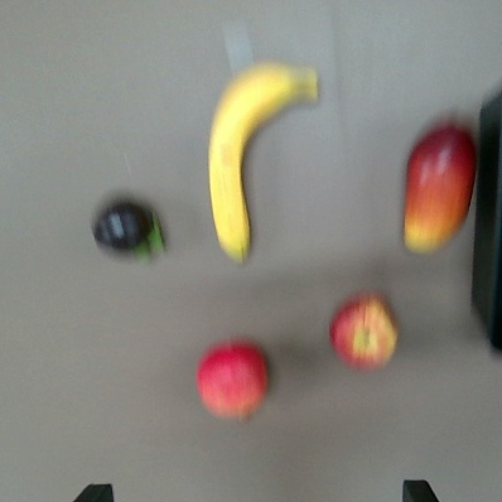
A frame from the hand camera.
(1) Take the banana as the reference point: in the frame, is the small plain red fruit @ (231, 375) up or down from it?
A: down B: up
Solution: A
(2) I need the apple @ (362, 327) at the small plain red fruit @ (231, 375). Do I move it left or right in the picture?
A: left B: right
Solution: A
(3) Is the width of the small plain red fruit @ (231, 375) smaller than 0.04 m?
A: Yes B: No
Solution: B
(4) which way does the banana need to move to get to the apple? left or right?
A: left B: right
Solution: B
(5) Determine whether the banana is down or up from the apple in the image.
A: up B: down
Solution: A
(6) Based on the image, is the apple more than 0.031 m across?
A: No B: Yes
Solution: B
